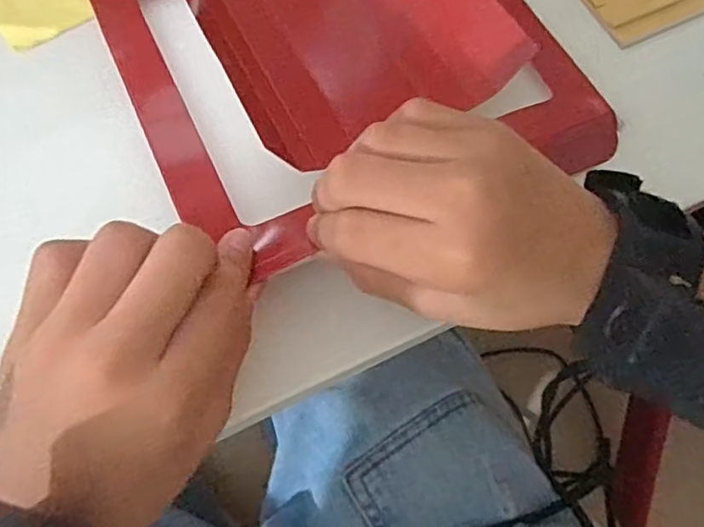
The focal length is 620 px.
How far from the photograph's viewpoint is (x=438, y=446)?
0.369 m

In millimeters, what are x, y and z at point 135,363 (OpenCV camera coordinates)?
(-58, 26, 184)

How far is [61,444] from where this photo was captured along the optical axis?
188 mm

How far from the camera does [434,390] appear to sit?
37.8cm

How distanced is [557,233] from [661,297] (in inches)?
2.03

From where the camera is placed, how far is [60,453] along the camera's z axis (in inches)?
7.41

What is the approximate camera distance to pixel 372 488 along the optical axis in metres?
0.361

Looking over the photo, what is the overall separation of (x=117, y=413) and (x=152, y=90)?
154mm

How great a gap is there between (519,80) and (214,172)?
0.492 feet

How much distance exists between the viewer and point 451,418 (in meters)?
0.375

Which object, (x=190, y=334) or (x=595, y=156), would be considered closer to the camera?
(x=190, y=334)

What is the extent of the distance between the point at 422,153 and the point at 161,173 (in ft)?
0.388

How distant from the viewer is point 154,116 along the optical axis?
0.272 metres

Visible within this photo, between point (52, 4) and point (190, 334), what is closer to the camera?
point (190, 334)

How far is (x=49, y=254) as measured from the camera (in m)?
0.198

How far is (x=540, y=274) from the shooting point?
0.198 m

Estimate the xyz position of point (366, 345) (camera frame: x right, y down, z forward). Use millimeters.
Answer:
(8, 32, 268)

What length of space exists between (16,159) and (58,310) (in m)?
0.121

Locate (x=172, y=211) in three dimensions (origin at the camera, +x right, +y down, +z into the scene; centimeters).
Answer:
(-6.9, -2.3, 25.1)
